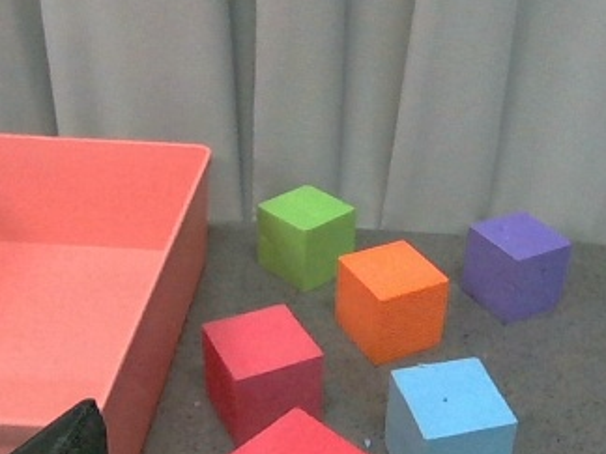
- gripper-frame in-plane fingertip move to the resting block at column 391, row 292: Right by 25 mm; down by 196 mm.
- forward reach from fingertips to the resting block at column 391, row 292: 377 mm.
